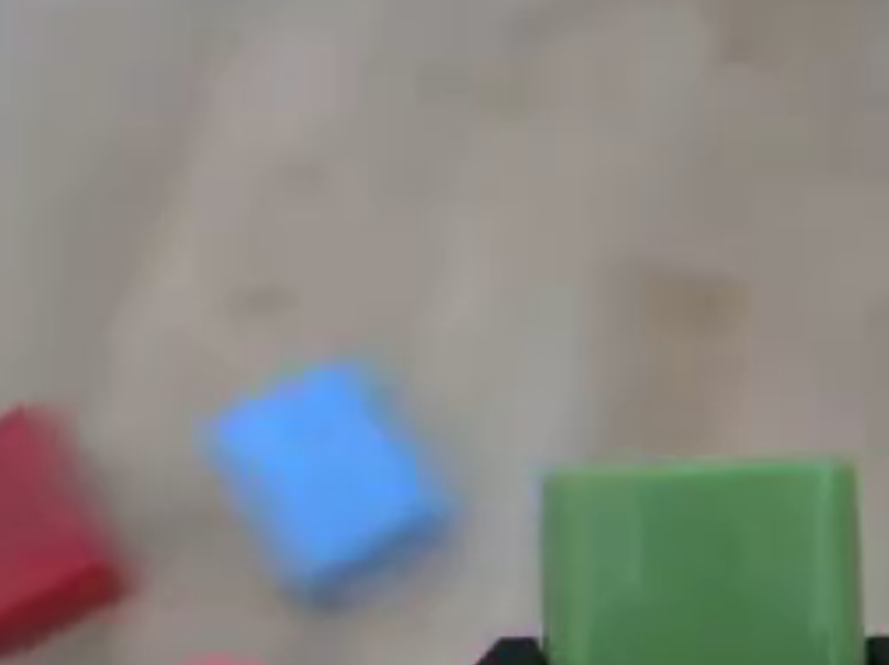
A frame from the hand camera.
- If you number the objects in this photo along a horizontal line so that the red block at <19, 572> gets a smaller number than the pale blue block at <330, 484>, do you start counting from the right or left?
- Left.
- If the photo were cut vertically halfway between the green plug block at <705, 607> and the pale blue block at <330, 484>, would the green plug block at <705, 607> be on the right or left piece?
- Right.
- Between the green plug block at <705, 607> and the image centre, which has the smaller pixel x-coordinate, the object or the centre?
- The centre.
